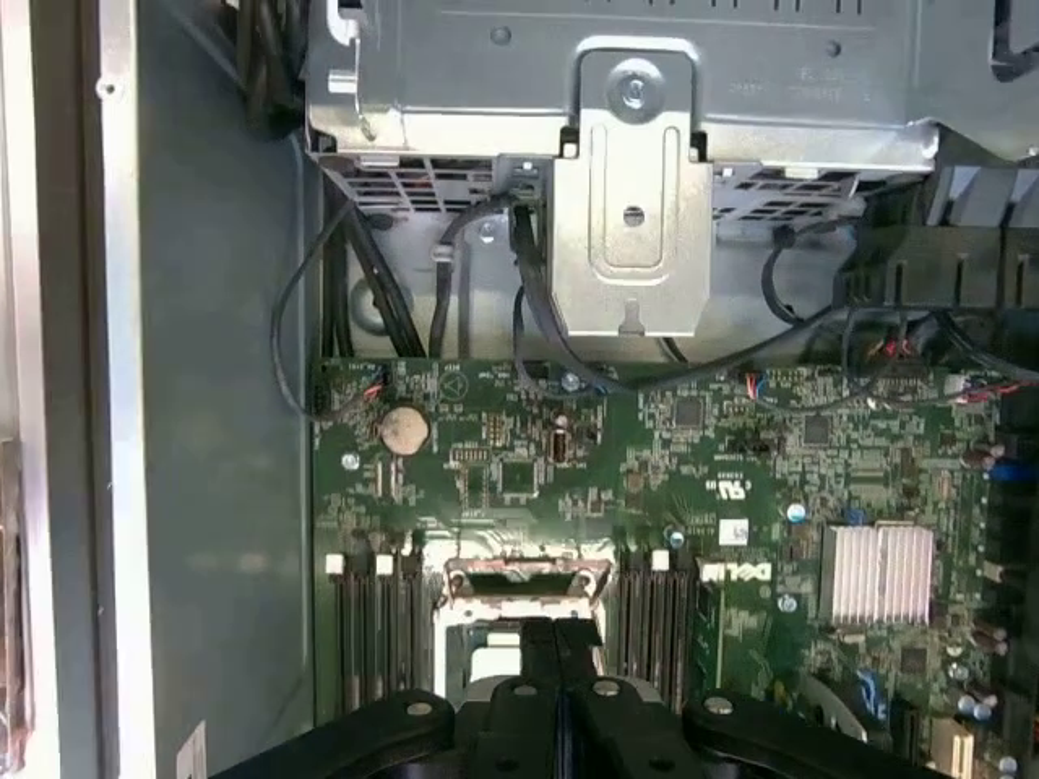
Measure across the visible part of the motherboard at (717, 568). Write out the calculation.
Real size ≈ 30.6 cm
Opposite edges: (315, 561), (983, 573)
Apparent size = √((983 − 315)² + (573 − 561)²) = 668 px
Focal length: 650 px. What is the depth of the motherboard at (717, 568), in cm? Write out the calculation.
Depth = focal length × real size / apparent size = 650 × 30.6 / 668 = 29.8 cm
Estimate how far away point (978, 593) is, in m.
0.30
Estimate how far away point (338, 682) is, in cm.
28.7
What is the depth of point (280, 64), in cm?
17.5
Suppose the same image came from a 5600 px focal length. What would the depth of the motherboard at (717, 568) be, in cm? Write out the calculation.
Depth = focal length × real size / apparent size = 5600 × 30.6 / 668 = 256.5 cm
